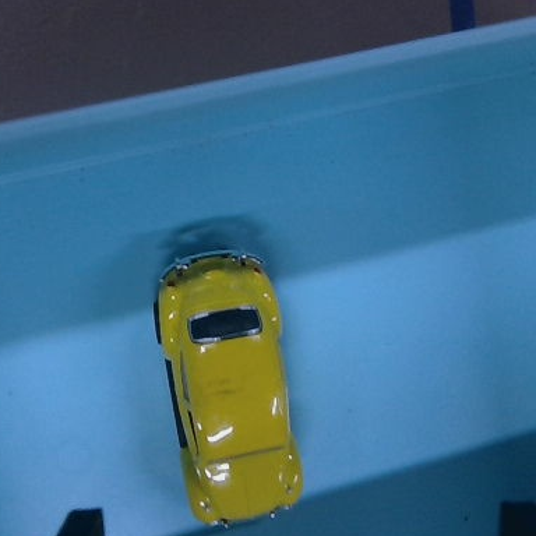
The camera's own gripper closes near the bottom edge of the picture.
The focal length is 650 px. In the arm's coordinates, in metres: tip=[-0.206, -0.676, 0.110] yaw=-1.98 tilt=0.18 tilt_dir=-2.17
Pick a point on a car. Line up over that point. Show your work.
Car: pixel (217, 314)
Spot straight below the gripper: (249, 423)
Error right in the image ≈ -0.011 m
Error up in the image ≈ 0.040 m
Image right, in the arm's axes = (cos(yaw), sin(yaw)) = (cos(-1.98), sin(-1.98)) = (-0.398, -0.917)
Image up, in the arm's axes = (-sin(yaw), cos(yaw)) = (0.917, -0.398)
Move = error right · image right + error up · image up = -0.011 · (-0.398, -0.917) + 0.040 · (0.917, -0.398) = (0.041, -0.006) m
Goal = tip + move = (-0.206, -0.676) + (0.041, -0.006) = (-0.165, -0.682) m
Distance to move = √(0.041² + (-0.006)²) = 0.041 m
Already lined up (within 0.02 m)? 0.041 ≥ 0.02, so no
